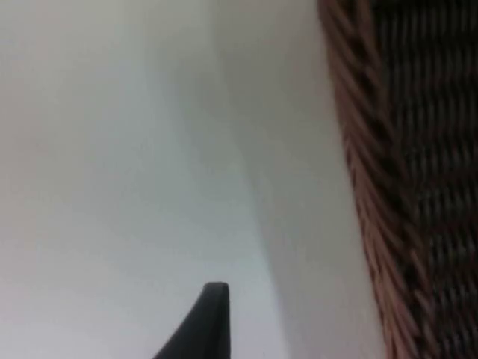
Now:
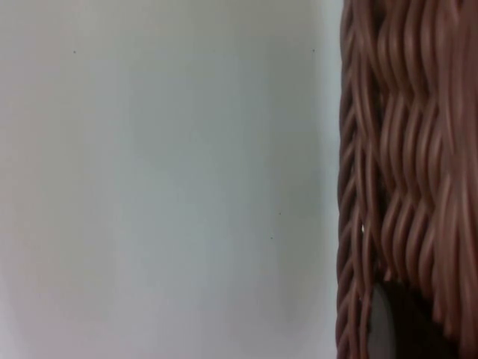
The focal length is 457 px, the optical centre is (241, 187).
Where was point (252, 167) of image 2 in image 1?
out of view
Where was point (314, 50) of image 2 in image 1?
out of view
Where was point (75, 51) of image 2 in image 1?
out of view
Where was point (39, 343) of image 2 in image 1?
out of view
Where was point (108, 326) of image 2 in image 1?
out of view
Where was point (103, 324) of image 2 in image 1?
out of view
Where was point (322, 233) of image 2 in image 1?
out of view
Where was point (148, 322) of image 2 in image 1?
out of view
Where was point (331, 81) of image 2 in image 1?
out of view
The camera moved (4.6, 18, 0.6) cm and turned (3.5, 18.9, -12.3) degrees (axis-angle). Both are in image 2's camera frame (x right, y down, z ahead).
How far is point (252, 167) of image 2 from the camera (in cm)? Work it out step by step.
Match in image 1: out of view, so can't triangulate
Depth by eye ≈ 29.7 cm
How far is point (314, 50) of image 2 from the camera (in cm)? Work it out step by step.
Match in image 1: out of view, so can't triangulate
Depth by eye ≈ 31.2 cm
